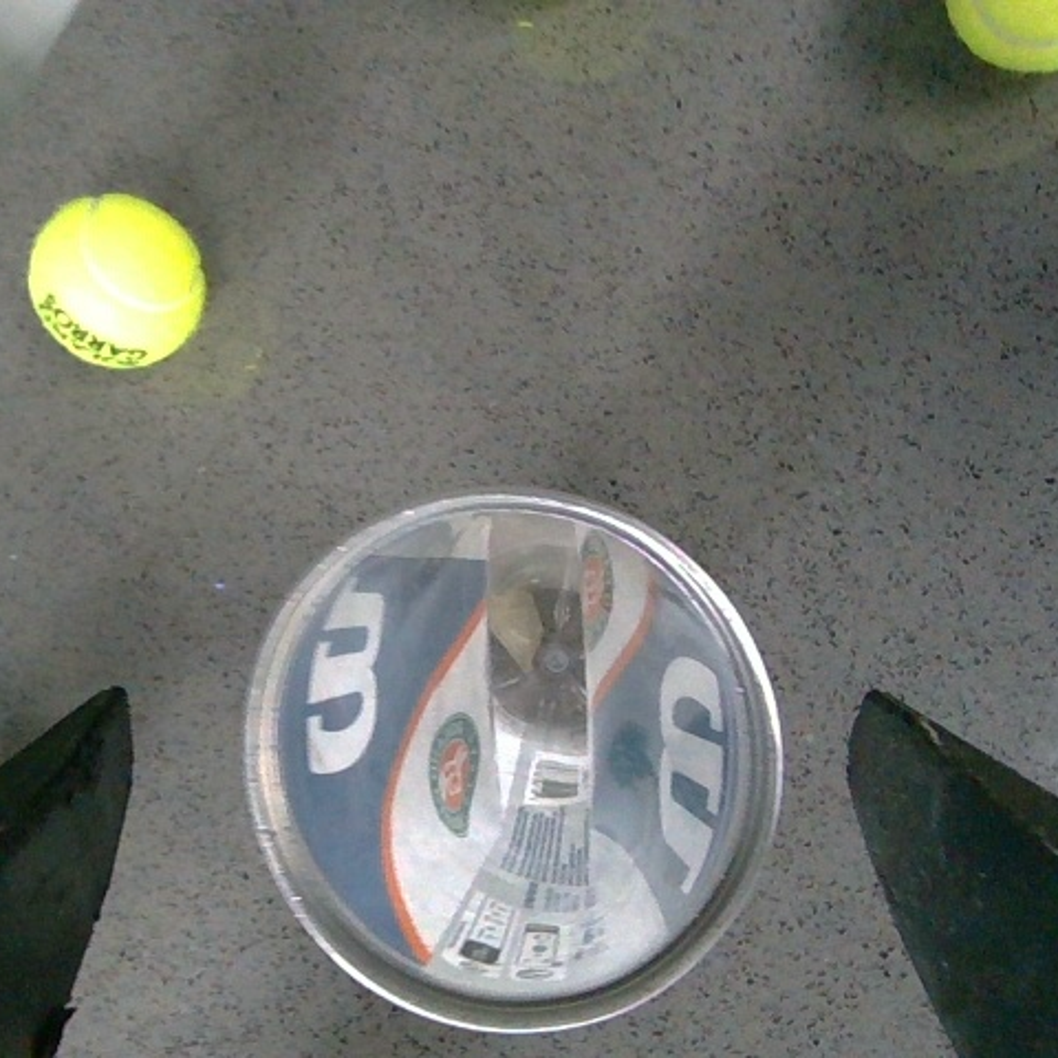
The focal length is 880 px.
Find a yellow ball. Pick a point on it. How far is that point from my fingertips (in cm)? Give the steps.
Where the fingertips would meet: pixel (477, 727), depth ≈ 10.2 cm
Yellow ball: pixel (115, 263), depth ≈ 33.7 cm
Ahead = object depth - fingertip depth = 33.7 - 10.2 = 23.5 cm
Right of the fingertips ≈ -11.8 cm
Down from the fingertips ≈ -12.8 cm
Total distance = sqrt(ahead^2 + right^2 + down^2) = sqrt(23.5^2 + (-11.8)^2 + (-12.8)^2) = 29.2 cm
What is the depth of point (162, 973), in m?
0.362
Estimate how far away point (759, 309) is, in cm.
32.9
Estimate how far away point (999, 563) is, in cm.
29.8
